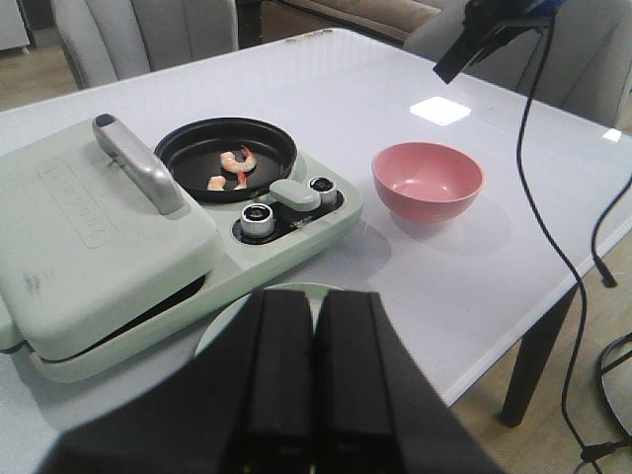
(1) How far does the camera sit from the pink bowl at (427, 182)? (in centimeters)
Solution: Approximately 64.2 centimeters.
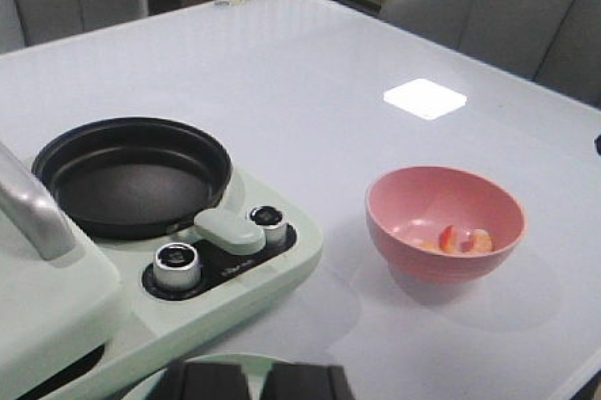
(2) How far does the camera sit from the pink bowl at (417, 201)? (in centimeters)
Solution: Approximately 63.5 centimeters.
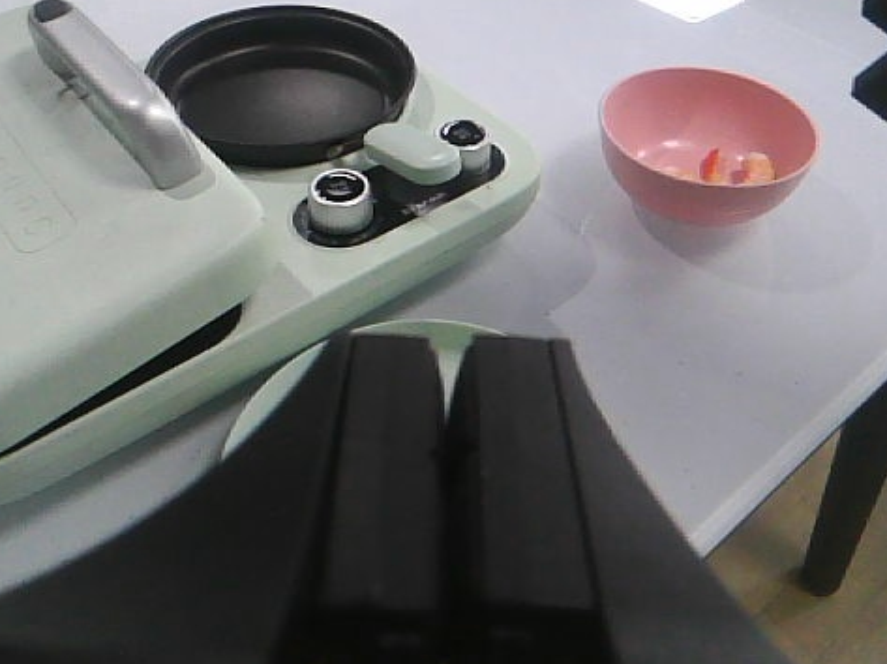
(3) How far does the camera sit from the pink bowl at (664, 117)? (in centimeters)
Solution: Approximately 63.8 centimeters.
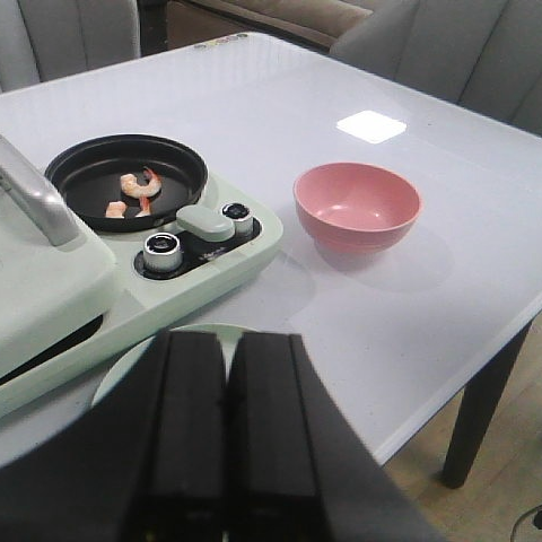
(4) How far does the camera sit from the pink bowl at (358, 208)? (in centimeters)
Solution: Approximately 63.9 centimeters.
